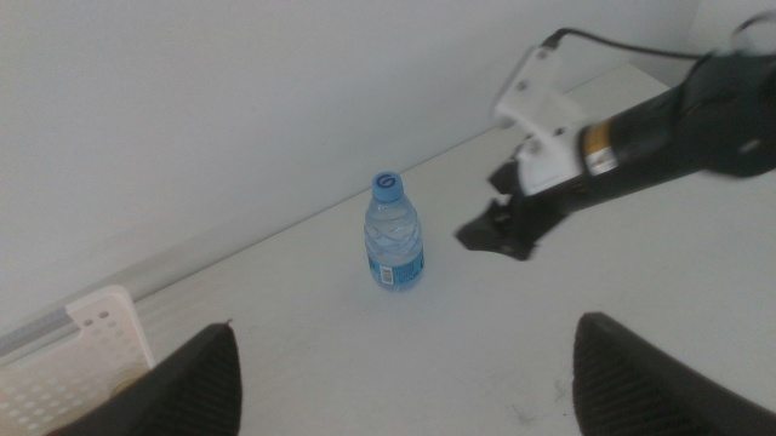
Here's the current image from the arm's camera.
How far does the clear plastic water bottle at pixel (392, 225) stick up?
About 0.167 meters.
